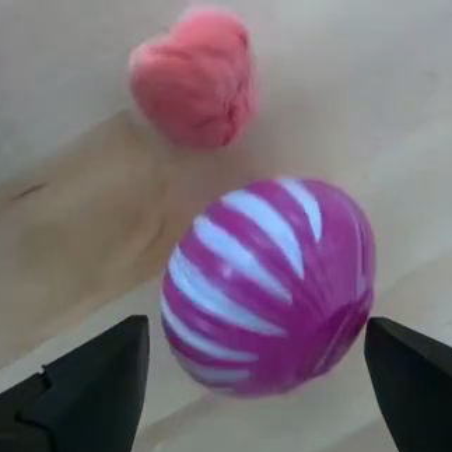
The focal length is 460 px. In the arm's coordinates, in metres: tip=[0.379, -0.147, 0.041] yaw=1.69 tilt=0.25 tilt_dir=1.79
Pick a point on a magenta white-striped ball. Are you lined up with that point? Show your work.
Magenta white-striped ball: pixel (266, 286)
Where the gripper would land: (259, 335)
Offset right in the image ≈ -0.005 m
Offset up in the image ≈ 0.020 m
Image right, in the arm's axes = (cos(yaw), sin(yaw)) = (cos(1.69), sin(1.69)) = (-0.119, 0.993)
Image up, in the arm's axes = (-sin(yaw), cos(yaw)) = (-0.993, -0.119)
Move = offset right × image right + offset up × image up = -0.005 × (-0.119, 0.993) + 0.020 × (-0.993, -0.119) = (-0.019, -0.007) m
New position = tip + move = (0.379, -0.147) + (-0.019, -0.007) = (0.360, -0.154) m
Length of the move = √((-0.019)² + (-0.007)²) = 0.02025 m
Lined up (within 0.02 m)? 0.02025 ≥ 0.02, so no
